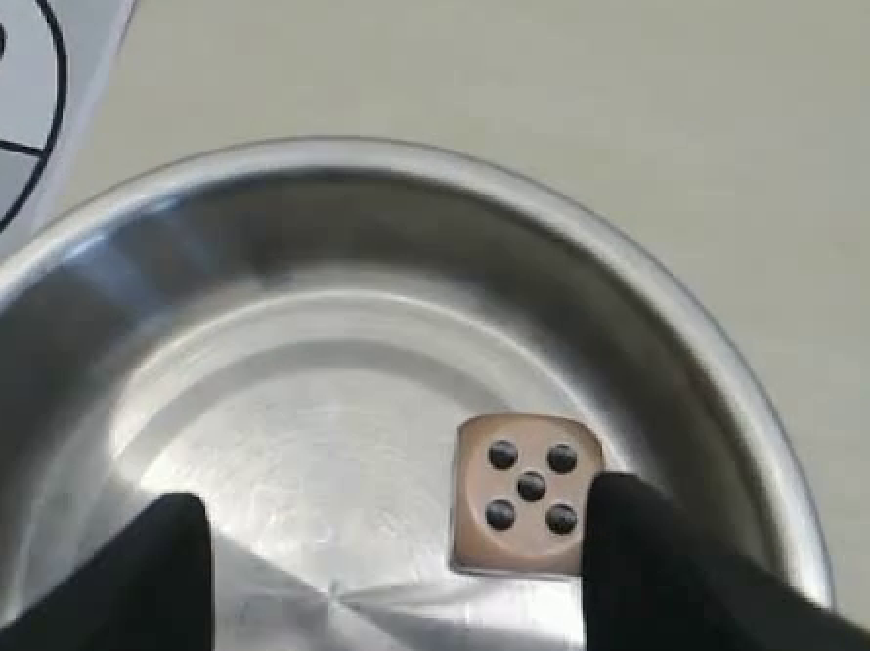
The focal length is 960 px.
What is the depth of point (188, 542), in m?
0.106
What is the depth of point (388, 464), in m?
0.216
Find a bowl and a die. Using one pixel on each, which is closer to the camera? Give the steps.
Bowl: at (266, 329), depth ≈ 22.6 cm
Die: at (526, 466), depth ≈ 18.4 cm
Compare the depths: 18.4 < 22.6
Closer to the camera: die
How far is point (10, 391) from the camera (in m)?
0.201
